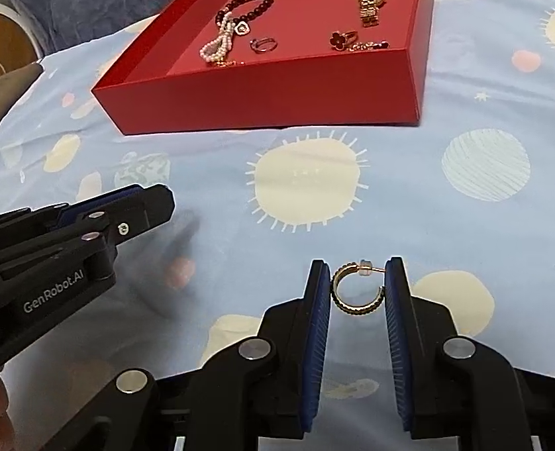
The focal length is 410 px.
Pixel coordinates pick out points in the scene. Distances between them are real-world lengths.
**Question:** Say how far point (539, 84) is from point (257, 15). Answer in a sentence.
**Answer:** The actual distance between point (539, 84) and point (257, 15) is close to 10.7 in.

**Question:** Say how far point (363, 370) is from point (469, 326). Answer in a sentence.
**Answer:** The actual distance between point (363, 370) and point (469, 326) is close to 1.8 in.

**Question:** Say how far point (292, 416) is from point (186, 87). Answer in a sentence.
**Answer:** The actual distance between point (292, 416) and point (186, 87) is close to 8.6 in.

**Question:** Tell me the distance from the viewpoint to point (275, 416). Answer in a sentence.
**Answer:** The distance from the camera to point (275, 416) is 2.8 in.

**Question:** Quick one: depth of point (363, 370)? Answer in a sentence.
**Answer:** Looking through the camera, point (363, 370) is about 6.1 in away.

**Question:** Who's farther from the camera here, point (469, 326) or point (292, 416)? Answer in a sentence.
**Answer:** Of point (469, 326) and point (292, 416), the more distant from the viewpoint is point (469, 326).

